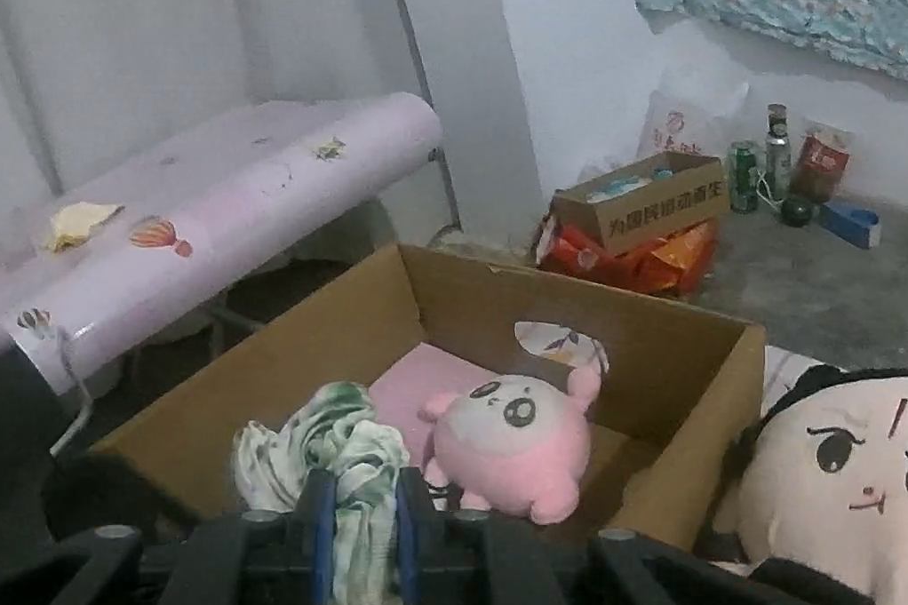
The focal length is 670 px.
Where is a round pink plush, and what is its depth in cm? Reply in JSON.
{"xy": [505, 439], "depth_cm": 39.0}
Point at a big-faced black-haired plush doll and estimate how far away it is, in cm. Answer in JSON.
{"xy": [884, 487], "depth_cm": 21.1}
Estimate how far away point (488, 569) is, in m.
0.082
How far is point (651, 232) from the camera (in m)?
1.334
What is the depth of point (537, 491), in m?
0.374
